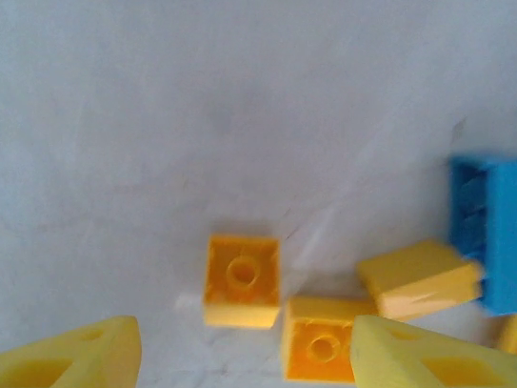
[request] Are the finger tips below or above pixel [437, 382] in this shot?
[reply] above
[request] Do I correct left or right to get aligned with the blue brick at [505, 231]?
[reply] right
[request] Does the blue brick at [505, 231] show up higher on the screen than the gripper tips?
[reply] yes
